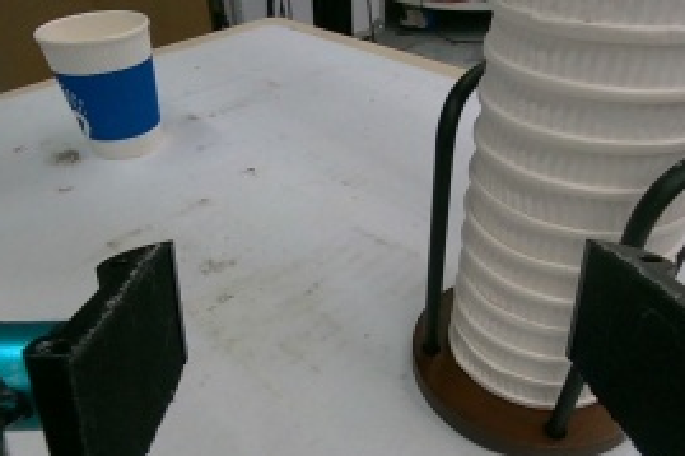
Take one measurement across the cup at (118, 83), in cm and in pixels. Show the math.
Real size ≈ 6.5 cm
Endpoints: (63, 90), (154, 79)
Size in pixels = √((154 − 63)² + (90 − 79)²) = 92 px
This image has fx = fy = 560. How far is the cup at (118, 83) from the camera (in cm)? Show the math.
Distance = focal length × real size / size in pixels = 560 × 6.5 / 92 = 39.6 cm
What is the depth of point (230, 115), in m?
0.491
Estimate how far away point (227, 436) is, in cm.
23.7
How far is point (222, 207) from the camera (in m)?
0.377
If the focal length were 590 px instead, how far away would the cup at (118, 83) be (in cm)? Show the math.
Distance = focal length × real size / size in pixels = 590 × 6.5 / 92 = 41.7 cm
